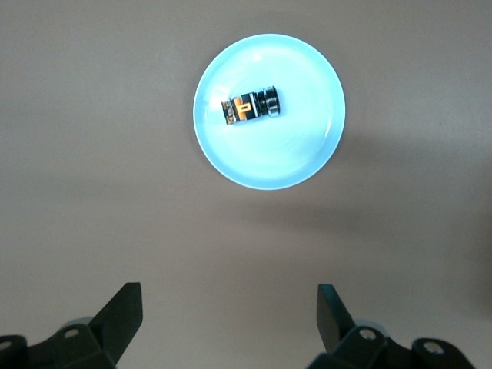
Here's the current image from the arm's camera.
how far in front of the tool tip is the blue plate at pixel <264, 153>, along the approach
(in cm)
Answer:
Still 23.3 centimeters.
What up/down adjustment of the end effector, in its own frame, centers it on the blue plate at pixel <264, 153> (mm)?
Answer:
Shift 87 millimeters up.
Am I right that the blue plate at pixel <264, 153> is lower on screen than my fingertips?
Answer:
No.
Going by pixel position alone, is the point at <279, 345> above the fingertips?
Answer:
No.
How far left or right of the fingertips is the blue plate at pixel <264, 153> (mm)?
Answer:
Probably 30 millimeters to the right.
